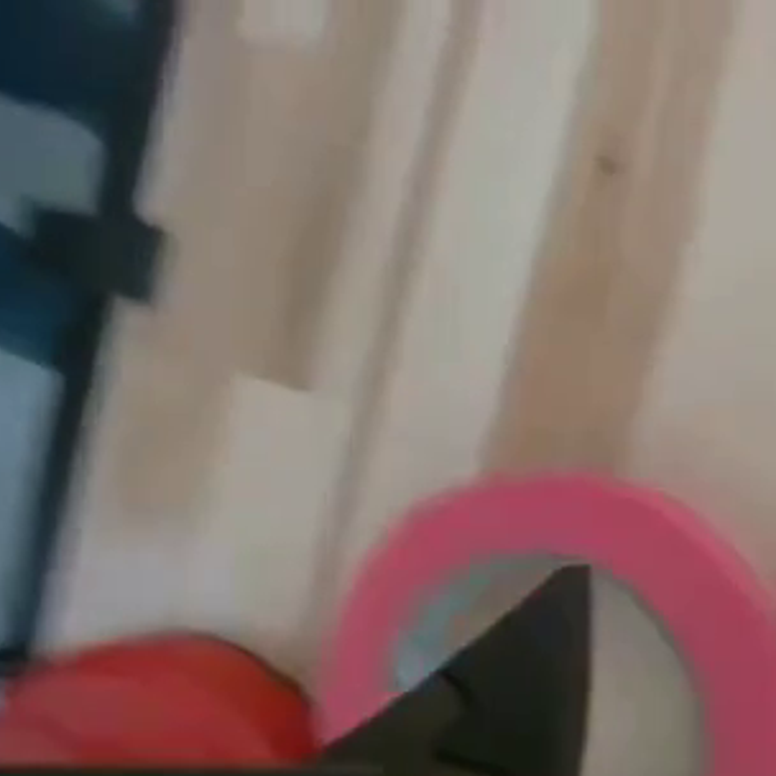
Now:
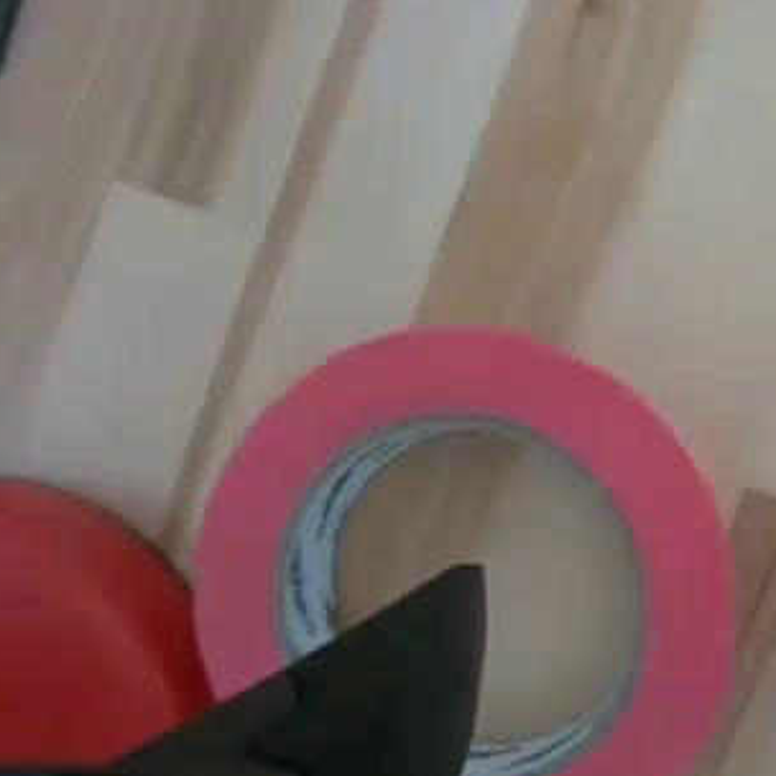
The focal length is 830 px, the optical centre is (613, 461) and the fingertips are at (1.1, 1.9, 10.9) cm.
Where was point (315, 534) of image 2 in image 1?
[413, 667]
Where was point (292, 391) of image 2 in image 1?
[389, 543]
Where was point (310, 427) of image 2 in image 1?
[399, 578]
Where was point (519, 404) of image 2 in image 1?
[580, 540]
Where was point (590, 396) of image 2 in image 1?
[635, 525]
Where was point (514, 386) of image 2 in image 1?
[566, 524]
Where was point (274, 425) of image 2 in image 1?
[376, 574]
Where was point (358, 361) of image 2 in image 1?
[441, 511]
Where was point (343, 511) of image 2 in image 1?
[441, 644]
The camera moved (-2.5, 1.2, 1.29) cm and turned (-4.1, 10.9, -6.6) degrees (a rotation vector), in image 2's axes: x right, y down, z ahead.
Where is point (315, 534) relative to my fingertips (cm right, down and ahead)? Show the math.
In image 1: (413, 667)
Lens distortion: small
Without the rotation = (413, 667) rotated by (4.1, -10.9, 6.6) degrees = (219, 582)
Shift in x = 219 - 315 = -96 px
Pixels from centre = 219 - 613 = -394 px
Depth = (focal length * move right - pixels from centre * move ahead) / shift = (830 * (-2.5) - (-394) * 1.29) / (-96) = (-2075 - (-508.26)) / (-96) = -1566.74 / (-96) = 16.3 cm
Right of the camera = (x - centre x) * depth / focal length = (315 - 613) * 16.3 / 830 = -5.9 cm
Down from the camera = (y - centre y) * depth / focal length = (534 - 461) * 16.3 / 830 = 1.4 cm
From the fingertips = (right, down, depth) - fingertips = (-5.9, 1.4, 16.3) - (1.1, 1.9, 10.9) = (-7.0, -0.5, 5.4) cm
Between the fingers? no
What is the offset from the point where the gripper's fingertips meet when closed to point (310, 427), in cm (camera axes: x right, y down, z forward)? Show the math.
In image 1: (399, 578)
Lens distortion: small
Without the rotation = (399, 578) rotated by (4.1, -10.9, 6.6) degrees = (212, 488)
Shift in x = 212 - 310 = -98 px
Pixels from centre = 212 - 613 = -401 px
Depth = (focal length * move right - pixels from centre * move ahead) / shift = (830 * (-2.5) - (-401) * 1.29) / (-98) = (-2075 - (-517.29)) / (-98) = -1557.71 / (-98) = 15.9 cm
Right of the camera = (x - centre x) * depth / focal length = (310 - 613) * 15.9 / 830 = -5.8 cm
Down from the camera = (y - centre y) * depth / focal length = (427 - 461) * 15.9 / 830 = -0.7 cm
From the fingertips = (right, down, depth) - fingertips = (-5.8, -0.7, 15.9) - (1.1, 1.9, 10.9) = (-6.9, -2.6, 5.0) cm
Between the fingers? no
